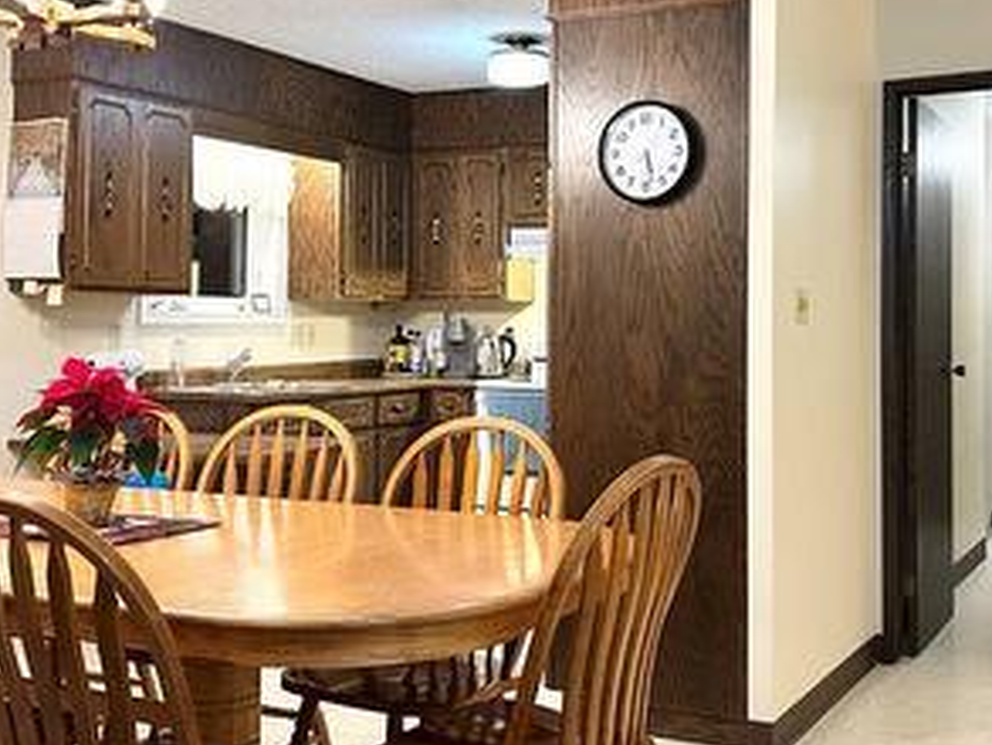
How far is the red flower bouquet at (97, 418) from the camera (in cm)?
257.2
